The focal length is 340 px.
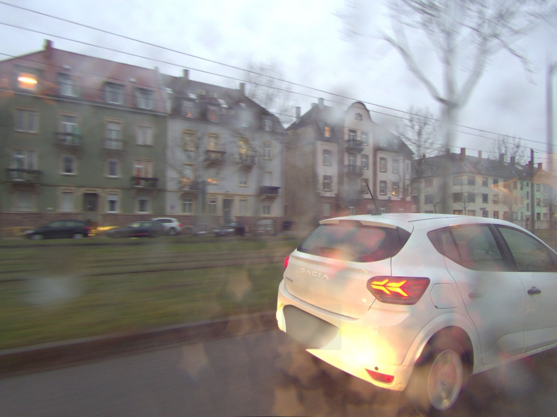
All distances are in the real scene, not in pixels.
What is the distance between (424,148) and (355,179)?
24521mm

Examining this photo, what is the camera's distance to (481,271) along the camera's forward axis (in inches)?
115

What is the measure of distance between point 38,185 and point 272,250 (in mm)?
35218

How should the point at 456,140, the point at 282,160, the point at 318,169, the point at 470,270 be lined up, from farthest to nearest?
the point at 318,169, the point at 282,160, the point at 456,140, the point at 470,270

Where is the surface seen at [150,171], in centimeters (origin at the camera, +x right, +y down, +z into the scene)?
(-1333, -368, 3547)

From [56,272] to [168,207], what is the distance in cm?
2957

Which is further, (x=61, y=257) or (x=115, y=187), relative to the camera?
(x=115, y=187)

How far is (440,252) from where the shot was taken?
9.70 ft

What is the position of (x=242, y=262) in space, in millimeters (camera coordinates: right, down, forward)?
(-954, 1375, 8987)

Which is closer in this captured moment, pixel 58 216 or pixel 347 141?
pixel 58 216

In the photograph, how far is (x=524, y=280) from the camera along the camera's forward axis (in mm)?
3171

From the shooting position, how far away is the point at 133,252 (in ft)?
39.2

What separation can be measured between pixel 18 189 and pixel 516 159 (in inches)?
1775

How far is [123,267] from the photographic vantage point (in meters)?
8.30

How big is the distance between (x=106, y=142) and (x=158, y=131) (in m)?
5.19

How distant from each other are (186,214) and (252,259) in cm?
2876

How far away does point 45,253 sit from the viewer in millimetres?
11540

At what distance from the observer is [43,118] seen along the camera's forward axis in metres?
30.8

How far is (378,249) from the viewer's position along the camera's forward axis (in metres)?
2.37

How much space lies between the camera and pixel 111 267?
27.9 ft

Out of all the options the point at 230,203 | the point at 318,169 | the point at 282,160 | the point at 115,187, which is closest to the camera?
the point at 115,187

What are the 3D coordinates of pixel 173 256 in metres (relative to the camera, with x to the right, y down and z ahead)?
(-3.23, 1.44, 10.53)

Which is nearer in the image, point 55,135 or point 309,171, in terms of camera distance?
point 55,135
